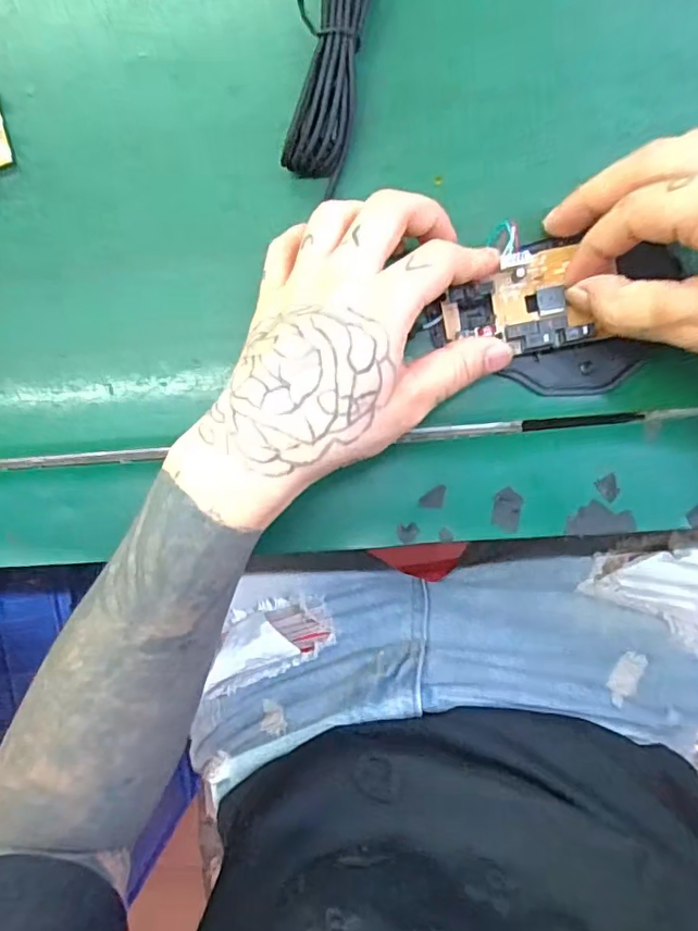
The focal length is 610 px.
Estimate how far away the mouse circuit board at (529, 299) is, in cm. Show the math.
Opposite edges: (439, 336), (573, 308)
True size ≈ 6.2 cm
Apparent size = sqrt((573 - 439)^2 + (336 - 308)^2) = 137 px
Depth = focal length * true size / apparent size = 610 * 6.2 / 137 = 27.6 cm
